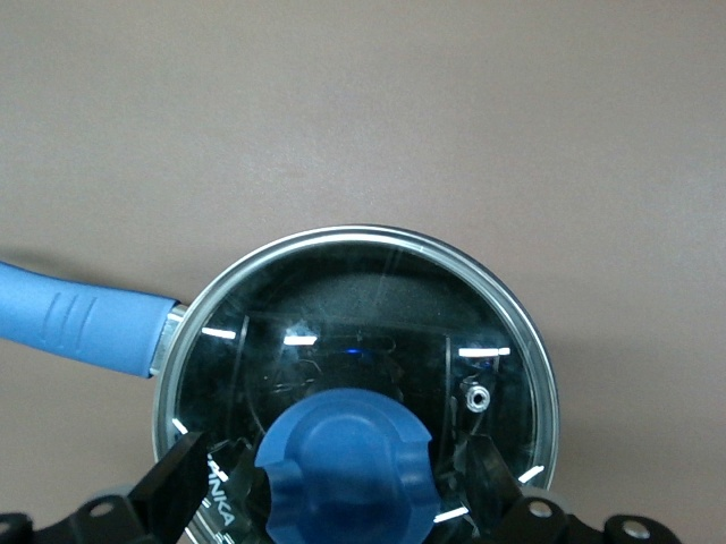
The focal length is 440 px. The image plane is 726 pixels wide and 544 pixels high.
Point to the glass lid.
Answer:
[363,340]

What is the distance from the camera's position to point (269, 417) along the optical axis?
185 millimetres

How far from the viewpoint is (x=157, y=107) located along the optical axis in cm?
26.5

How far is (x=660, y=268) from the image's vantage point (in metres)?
0.26

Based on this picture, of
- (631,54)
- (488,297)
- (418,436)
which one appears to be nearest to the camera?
(418,436)

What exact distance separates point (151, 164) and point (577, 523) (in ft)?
0.90

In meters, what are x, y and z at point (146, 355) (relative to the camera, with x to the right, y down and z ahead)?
(-0.098, 0.035, 0.195)

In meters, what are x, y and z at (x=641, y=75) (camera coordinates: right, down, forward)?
(0.160, -0.118, 0.254)

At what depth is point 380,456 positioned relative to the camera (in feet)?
0.46

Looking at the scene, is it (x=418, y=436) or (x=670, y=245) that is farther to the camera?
(x=670, y=245)

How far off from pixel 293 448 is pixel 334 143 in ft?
0.60

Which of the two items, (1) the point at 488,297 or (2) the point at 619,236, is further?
(2) the point at 619,236

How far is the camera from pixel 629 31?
0.830ft

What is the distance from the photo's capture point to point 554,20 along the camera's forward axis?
254 millimetres

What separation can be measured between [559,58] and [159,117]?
0.24 meters

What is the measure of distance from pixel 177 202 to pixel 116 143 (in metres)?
0.05

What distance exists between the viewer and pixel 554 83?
0.839ft

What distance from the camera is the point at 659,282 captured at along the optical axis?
25.9 cm
